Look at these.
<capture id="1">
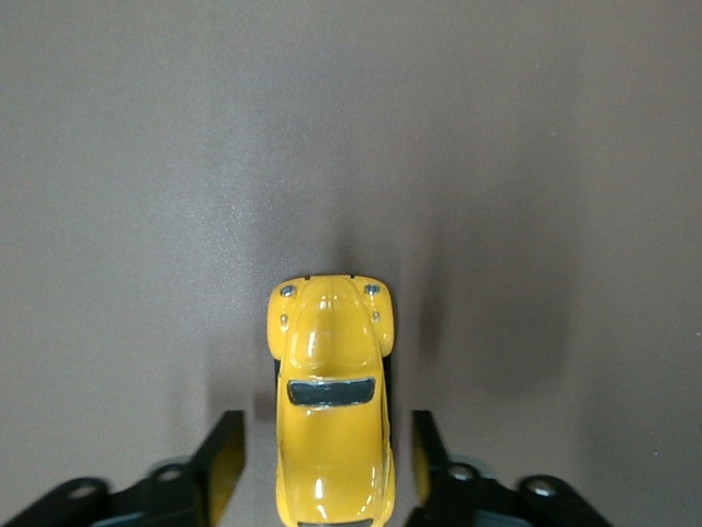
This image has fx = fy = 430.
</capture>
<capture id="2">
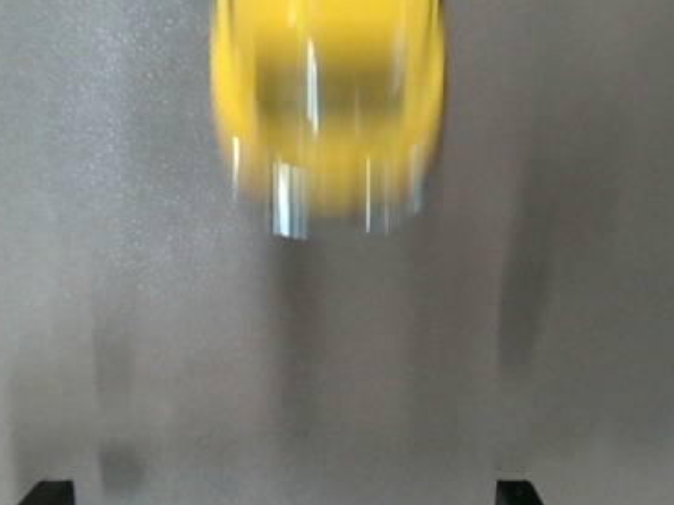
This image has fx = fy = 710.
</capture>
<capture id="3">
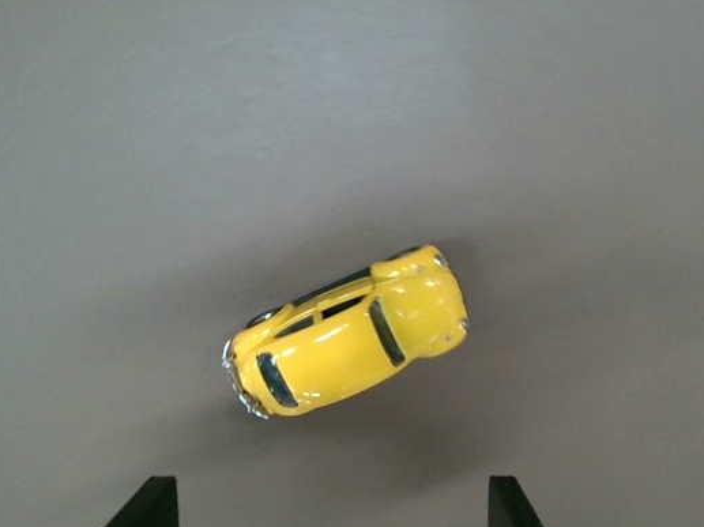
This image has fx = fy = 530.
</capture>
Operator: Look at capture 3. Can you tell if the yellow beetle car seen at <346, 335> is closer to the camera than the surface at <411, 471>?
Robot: Yes.
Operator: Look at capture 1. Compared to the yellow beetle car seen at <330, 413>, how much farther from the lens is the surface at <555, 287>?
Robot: Approximately 0.035 metres.
